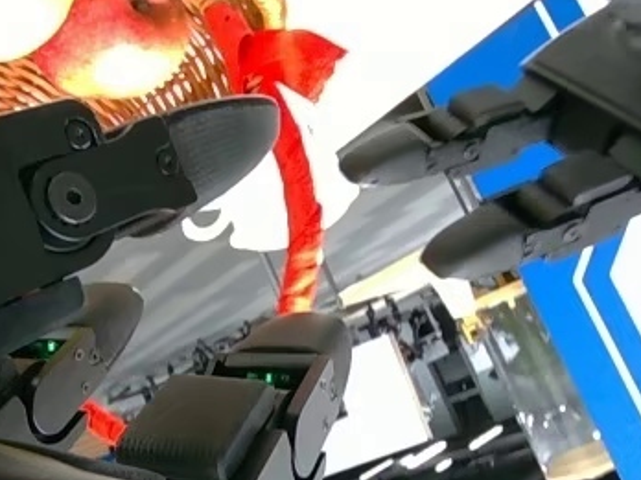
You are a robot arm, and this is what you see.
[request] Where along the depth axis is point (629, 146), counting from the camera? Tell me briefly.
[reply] The depth at point (629, 146) is 1.0 feet.
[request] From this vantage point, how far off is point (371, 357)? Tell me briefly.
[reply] The depth at point (371, 357) is 6.1 feet.
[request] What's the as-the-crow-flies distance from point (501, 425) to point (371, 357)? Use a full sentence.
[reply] Point (371, 357) lies at a distance from point (501, 425) of about 14.1 feet.
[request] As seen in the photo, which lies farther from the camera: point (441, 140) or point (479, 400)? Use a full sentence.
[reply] In this photo, of point (441, 140) and point (479, 400), the more distant one is point (479, 400).
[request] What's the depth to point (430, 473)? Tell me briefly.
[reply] Point (430, 473) has a depth from the camera of 18.4 feet.
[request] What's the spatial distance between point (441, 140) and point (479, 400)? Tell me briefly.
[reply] The distance separating point (441, 140) and point (479, 400) is roughly 19.2 feet.
